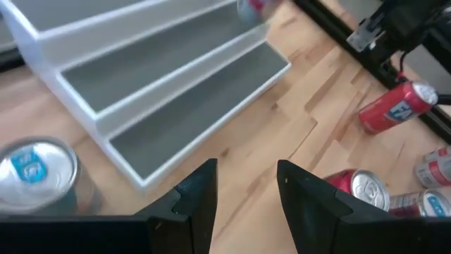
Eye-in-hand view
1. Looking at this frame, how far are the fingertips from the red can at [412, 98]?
approx. 43 centimetres
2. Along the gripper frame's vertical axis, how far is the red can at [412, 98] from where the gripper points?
down 3 centimetres
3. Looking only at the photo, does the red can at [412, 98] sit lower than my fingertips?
no
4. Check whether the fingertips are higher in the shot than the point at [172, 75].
no
